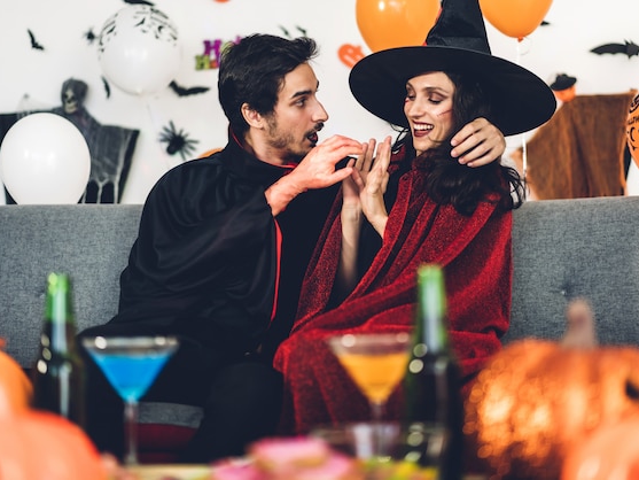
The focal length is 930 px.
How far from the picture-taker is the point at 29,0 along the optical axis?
4829 millimetres

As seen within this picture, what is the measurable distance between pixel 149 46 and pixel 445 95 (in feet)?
6.51

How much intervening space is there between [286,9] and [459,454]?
3.80 meters

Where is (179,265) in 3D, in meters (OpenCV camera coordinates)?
(-0.39, 0.07, 2.57)

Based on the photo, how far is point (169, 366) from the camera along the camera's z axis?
233 cm

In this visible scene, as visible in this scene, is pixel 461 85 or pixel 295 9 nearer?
pixel 461 85

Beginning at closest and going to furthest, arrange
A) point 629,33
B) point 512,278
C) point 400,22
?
point 512,278 < point 400,22 < point 629,33

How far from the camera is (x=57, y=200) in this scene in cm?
388

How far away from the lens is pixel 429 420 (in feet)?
4.53

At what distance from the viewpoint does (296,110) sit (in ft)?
9.42

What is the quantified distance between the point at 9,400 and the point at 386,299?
1332 millimetres

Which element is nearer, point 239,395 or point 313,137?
point 239,395

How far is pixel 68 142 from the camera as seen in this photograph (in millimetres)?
3862

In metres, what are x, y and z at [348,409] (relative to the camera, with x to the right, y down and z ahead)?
(0.06, 0.38, 2.07)

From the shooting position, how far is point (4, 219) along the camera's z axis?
290 cm

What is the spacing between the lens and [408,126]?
2929 mm

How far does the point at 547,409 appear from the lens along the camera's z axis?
46.9 inches

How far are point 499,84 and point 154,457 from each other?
1403 mm

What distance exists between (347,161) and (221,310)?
61 cm

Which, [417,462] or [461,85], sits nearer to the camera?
[417,462]

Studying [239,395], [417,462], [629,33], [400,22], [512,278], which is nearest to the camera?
[417,462]

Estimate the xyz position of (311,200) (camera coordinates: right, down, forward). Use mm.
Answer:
(-24, -119, 2785)

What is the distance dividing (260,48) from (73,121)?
2127 millimetres
